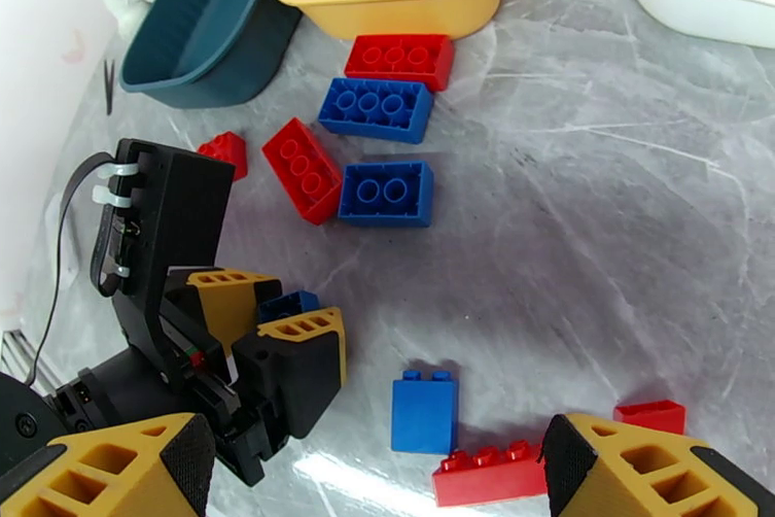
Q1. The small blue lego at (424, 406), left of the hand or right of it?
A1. Right

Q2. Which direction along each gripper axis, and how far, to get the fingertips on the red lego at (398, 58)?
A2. 1.3 cm right, 5.9 cm up and 22.7 cm forward

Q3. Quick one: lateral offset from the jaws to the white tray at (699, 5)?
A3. 18.3 cm right

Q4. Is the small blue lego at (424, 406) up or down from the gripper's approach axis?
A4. Down

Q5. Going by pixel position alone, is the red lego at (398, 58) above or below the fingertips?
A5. Above

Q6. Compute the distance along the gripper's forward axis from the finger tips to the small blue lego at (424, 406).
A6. 8.1 cm

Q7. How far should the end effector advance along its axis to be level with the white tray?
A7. 14.6 cm

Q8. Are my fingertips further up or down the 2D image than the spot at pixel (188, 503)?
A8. Up

